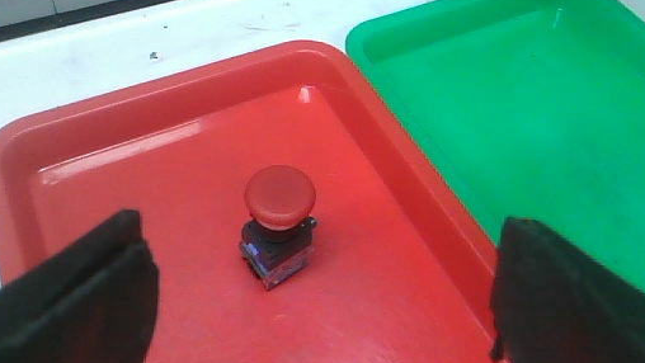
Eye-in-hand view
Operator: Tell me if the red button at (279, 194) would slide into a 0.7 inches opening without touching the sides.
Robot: no
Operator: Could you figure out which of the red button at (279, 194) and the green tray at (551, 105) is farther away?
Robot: the green tray
